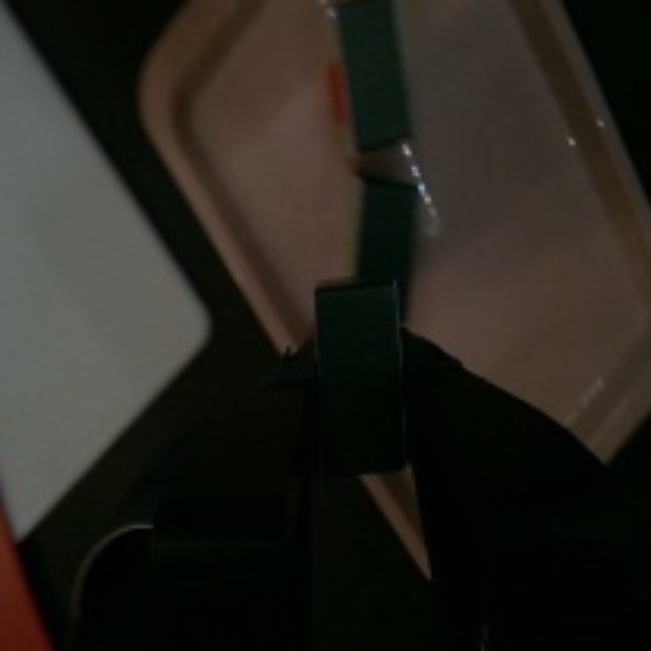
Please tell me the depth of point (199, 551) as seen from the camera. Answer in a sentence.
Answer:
The estimated depth of point (199, 551) from the camera is 3 inches.
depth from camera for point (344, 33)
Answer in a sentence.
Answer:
Seen from the camera, point (344, 33) lies at a depth of 6 inches.
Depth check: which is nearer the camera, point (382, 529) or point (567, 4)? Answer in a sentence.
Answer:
Between point (382, 529) and point (567, 4), the lens is nearest to point (567, 4).
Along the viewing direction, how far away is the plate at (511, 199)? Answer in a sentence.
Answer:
From where the picture was taken, the plate at (511, 199) is about 8 inches away.
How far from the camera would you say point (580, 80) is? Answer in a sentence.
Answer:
The depth at point (580, 80) is 7 inches.
